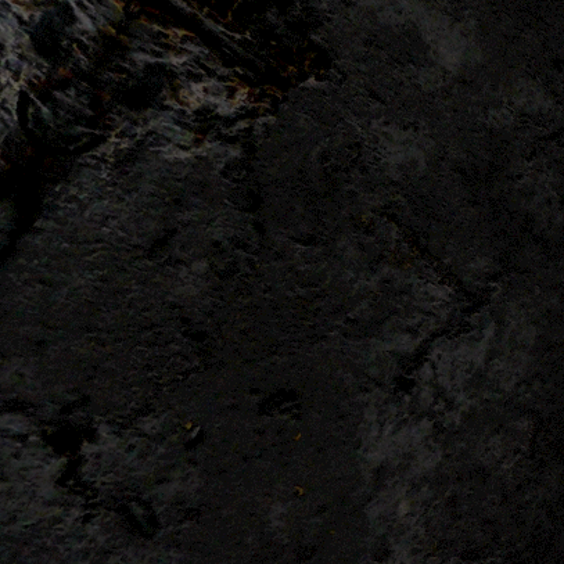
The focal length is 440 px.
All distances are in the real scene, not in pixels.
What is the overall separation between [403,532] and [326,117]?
140cm

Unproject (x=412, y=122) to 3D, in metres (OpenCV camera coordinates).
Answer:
(0.47, -0.56, 1.52)

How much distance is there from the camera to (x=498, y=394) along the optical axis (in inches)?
61.4

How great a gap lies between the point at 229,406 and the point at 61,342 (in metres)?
0.46

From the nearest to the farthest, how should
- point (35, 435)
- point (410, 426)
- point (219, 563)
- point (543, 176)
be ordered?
point (35, 435) < point (219, 563) < point (410, 426) < point (543, 176)

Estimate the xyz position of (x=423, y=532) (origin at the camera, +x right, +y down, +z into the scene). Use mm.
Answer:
(487, 857, 1448)

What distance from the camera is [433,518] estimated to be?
1.46 metres

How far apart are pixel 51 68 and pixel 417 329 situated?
1295 mm

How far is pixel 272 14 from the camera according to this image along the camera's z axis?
4.63 ft

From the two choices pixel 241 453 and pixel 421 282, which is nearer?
pixel 241 453

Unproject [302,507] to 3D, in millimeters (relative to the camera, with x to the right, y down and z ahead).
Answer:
(71, 690, 1348)

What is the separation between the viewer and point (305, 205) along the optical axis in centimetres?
140

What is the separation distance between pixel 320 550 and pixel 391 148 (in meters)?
1.32

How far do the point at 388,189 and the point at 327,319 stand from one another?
1.63ft

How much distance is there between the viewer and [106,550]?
1.21m

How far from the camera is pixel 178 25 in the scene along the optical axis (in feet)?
4.38

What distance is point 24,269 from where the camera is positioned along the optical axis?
1.20 m

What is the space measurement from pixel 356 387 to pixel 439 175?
809 millimetres

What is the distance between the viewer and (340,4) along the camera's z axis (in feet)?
4.84

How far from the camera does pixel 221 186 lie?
1340 millimetres

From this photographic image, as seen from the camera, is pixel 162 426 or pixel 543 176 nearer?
pixel 162 426

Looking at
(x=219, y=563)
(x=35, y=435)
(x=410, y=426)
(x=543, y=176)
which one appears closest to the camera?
(x=35, y=435)

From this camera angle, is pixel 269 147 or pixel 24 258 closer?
pixel 24 258
